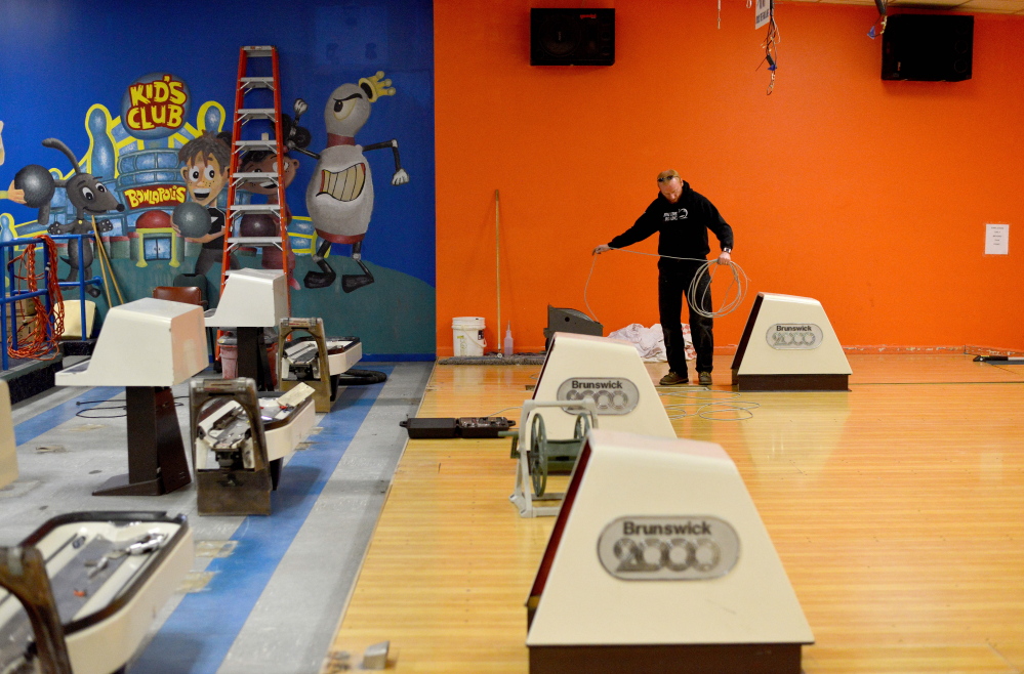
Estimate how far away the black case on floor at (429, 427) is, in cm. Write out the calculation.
Edge pixels: (400, 425), (457, 425)
True span ≈ 32.4 cm
Apparent span = 457 - 400 = 57 px
Focal length ≈ 900 px
Distance from the camera = focal length · true span / apparent span = 900 · 32.4 / 57 = 511.6 cm
